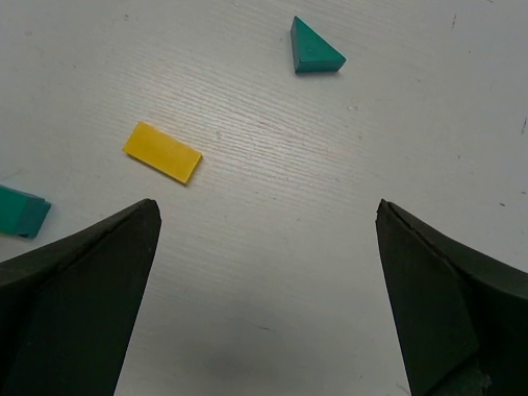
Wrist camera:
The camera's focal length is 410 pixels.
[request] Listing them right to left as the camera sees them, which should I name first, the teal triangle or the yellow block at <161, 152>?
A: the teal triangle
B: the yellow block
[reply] A
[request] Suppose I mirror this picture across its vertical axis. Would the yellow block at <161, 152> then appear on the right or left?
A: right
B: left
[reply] A
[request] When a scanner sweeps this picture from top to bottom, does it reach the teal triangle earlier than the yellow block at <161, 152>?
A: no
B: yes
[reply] B
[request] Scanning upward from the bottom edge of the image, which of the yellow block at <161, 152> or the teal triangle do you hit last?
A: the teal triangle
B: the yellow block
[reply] A
